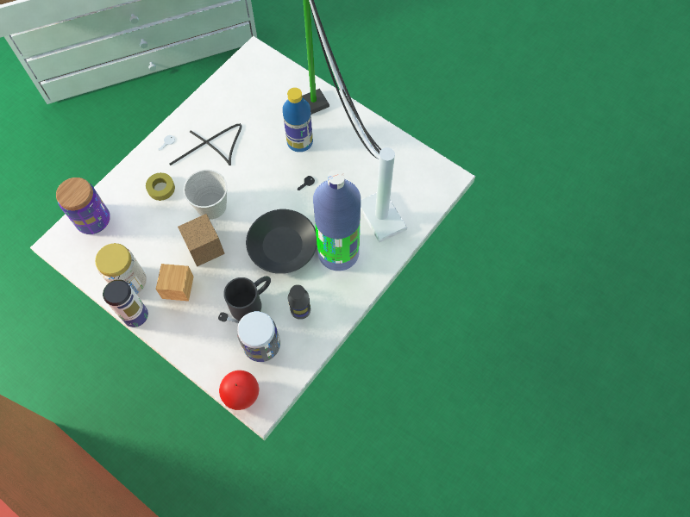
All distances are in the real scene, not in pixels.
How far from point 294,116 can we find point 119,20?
115.9 centimetres

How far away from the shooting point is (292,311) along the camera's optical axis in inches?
55.97

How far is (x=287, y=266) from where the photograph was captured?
1488mm

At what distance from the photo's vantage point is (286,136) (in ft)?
5.206

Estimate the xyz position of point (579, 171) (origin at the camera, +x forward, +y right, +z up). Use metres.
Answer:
(2.444, 0.803, 0.300)

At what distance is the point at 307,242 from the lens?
1.512 metres

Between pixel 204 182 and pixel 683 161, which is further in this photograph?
pixel 683 161

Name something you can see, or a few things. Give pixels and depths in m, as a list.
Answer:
- jar (258, 336): 1.332 m

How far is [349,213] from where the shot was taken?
1282 mm

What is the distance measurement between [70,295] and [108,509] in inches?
38.14

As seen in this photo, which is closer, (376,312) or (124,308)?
(124,308)

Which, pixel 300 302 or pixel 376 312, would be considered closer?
pixel 300 302

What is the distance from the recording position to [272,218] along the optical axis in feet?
5.019

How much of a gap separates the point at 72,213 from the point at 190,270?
10.32 inches

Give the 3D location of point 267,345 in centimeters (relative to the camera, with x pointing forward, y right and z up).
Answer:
(134.2, -14.6, -16.3)

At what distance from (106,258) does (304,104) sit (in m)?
0.509

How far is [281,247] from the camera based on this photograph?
1514 millimetres

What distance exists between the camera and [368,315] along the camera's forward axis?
7.324ft
